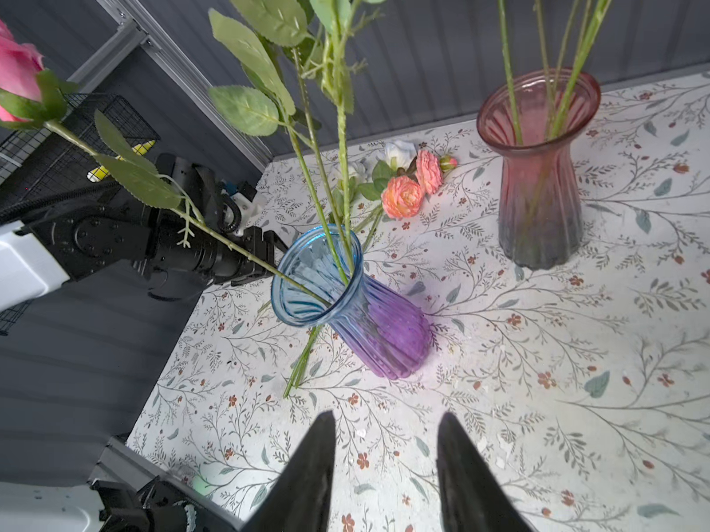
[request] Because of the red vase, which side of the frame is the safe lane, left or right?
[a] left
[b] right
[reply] [a] left
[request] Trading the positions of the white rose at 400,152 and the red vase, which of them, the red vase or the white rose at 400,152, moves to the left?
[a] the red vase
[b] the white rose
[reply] [a] the red vase
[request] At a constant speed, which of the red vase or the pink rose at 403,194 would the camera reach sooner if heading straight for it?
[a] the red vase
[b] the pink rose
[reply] [a] the red vase
